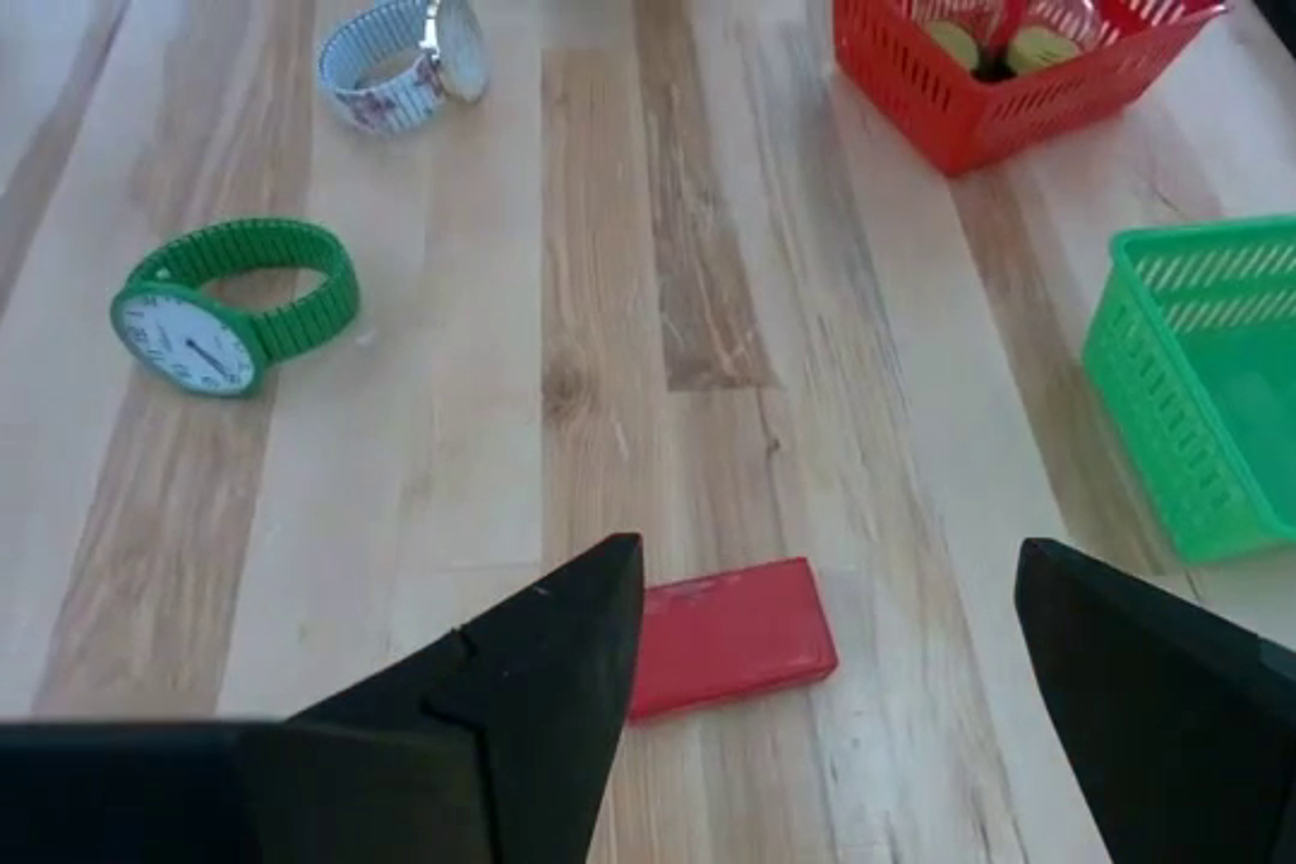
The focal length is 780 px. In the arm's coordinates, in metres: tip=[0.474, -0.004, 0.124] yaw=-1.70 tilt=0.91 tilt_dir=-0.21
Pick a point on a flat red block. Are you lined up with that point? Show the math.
Flat red block: at (721, 646)
Where the gripper would land, going straight down: (748, 742)
Offset right in the picture ≈ -0.010 m
Offset up in the picture ≈ 0.023 m
Picture right, in the arm's axes = (cos(yaw), sin(yaw)) = (cos(-1.70), sin(-1.70)) = (-0.129, -0.992)
Picture up, in the arm's axes = (-sin(yaw), cos(yaw)) = (0.992, -0.129)
Move = offset right × picture right + offset up × picture up = -0.010 × (-0.129, -0.992) + 0.023 × (0.992, -0.129) = (0.024, 0.007) m
New position = tip + move = (0.474, -0.004) + (0.024, 0.007) = (0.498, 0.003) m
Length of the move = √(0.024² + 0.007²) = 0.025 m
Lined up (within 0.02 m)? 0.025 ≥ 0.02, so no
